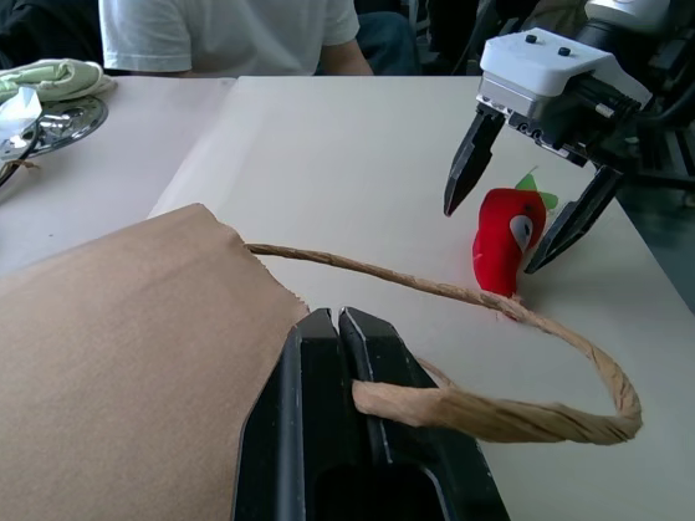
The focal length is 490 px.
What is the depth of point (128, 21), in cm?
75.3
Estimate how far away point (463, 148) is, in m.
0.316
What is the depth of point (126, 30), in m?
0.759
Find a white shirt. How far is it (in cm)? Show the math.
Pixel: (213, 37)
Edge pixels: (103, 38), (353, 38)
Span in the image = 353 − 103 = 250 px
Physical span ≈ 41.1 cm
Distance = focal length × physical span ÷ span in the image = 490 × 41.1 ÷ 250 = 80.6 cm
